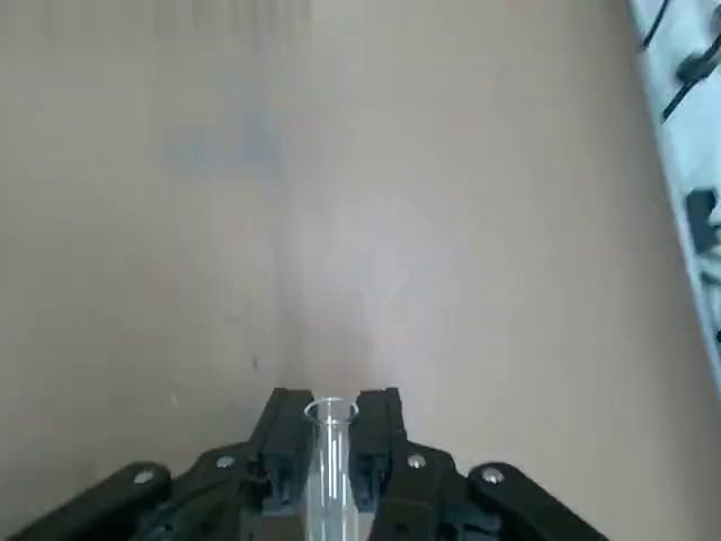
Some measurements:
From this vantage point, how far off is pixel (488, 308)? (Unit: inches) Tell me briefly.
Looking through the camera, pixel (488, 308) is about 11.9 in away.
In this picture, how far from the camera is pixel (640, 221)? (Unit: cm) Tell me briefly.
Pixel (640, 221) has a depth from the camera of 31.9 cm.
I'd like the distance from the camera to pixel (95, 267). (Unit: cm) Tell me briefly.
Pixel (95, 267) is at a depth of 29.5 cm.
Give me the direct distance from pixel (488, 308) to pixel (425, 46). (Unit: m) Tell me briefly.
Between pixel (488, 308) and pixel (425, 46), the distance is 0.206 m.
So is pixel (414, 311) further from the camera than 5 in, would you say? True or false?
True.
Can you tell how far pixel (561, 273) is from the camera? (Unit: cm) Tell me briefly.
The depth of pixel (561, 273) is 30.9 cm.
